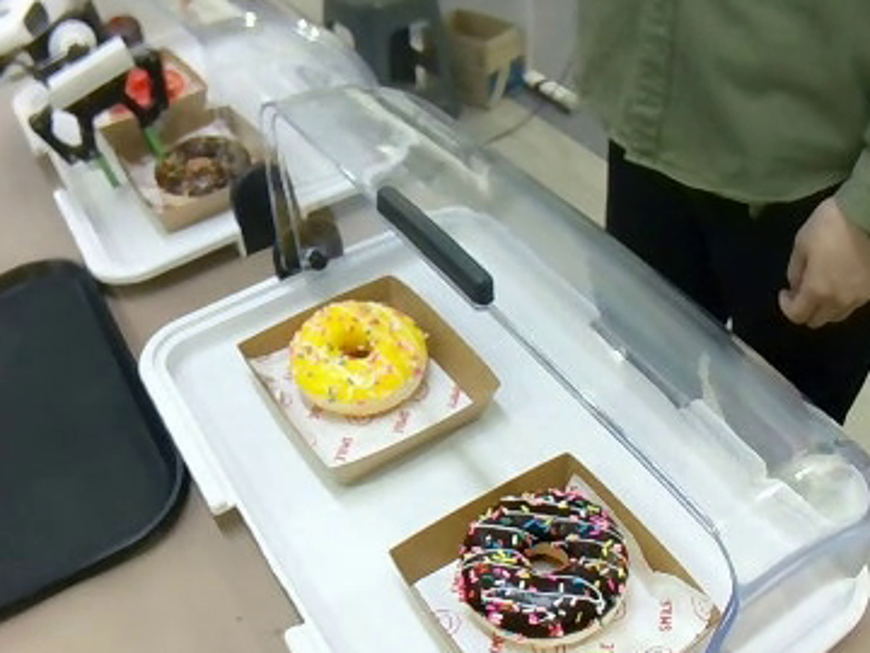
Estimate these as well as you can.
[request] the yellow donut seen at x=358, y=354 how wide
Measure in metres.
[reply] approximately 0.090 metres
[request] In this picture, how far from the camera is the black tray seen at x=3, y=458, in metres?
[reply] approximately 0.605 metres
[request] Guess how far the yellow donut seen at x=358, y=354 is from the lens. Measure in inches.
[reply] approximately 23.8 inches
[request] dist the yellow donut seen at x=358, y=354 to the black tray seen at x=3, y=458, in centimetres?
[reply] approximately 27.4 centimetres
